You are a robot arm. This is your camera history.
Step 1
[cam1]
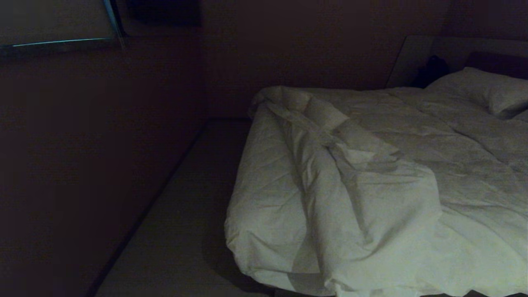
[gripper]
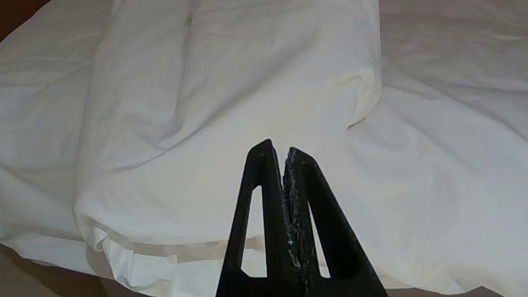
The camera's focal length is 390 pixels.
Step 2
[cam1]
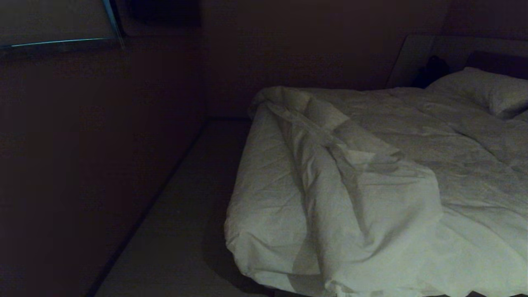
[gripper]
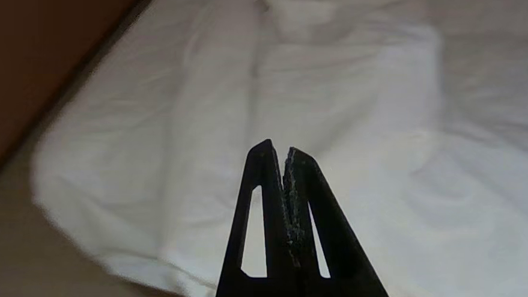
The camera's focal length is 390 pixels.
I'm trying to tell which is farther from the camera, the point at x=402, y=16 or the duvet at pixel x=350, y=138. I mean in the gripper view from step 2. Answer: the point at x=402, y=16
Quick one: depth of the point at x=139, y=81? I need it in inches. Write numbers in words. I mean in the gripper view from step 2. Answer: thirty inches
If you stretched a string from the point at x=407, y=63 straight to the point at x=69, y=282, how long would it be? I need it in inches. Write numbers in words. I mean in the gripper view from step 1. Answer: thirty-six inches
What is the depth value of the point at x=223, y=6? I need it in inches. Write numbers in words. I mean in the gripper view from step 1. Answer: nineteen inches
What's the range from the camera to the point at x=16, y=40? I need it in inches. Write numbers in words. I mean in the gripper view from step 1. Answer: twenty-seven inches
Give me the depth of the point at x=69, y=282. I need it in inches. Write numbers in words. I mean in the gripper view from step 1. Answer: thirty-seven inches
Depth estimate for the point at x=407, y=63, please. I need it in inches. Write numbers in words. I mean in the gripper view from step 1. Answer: twenty-three inches
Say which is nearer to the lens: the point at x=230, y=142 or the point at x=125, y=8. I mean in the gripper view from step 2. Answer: the point at x=230, y=142
